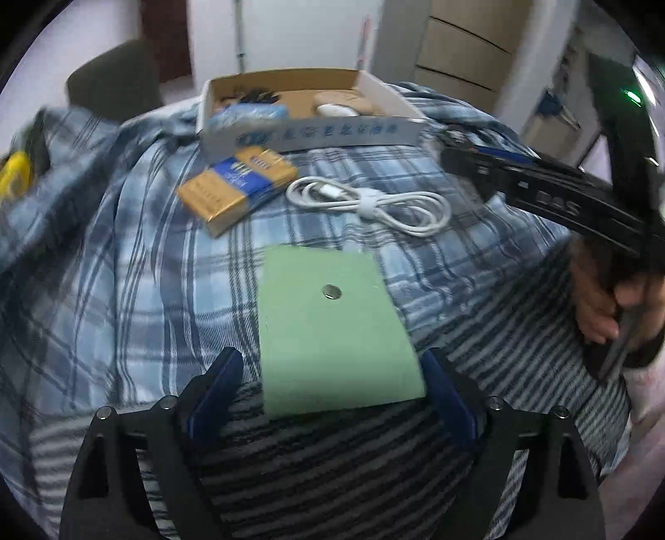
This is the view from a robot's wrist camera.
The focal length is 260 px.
### Seen from the camera, does the light green pouch have to move closer or farther to get over to the cardboard box at pixel (395, 122)?
Farther

### To land on the light green pouch, should the cardboard box at pixel (395, 122) move up or down on screen?
Down

### Robot gripper fingers open to 200 mm: is the light green pouch narrow enough to fit between them? Answer yes or no.
Yes

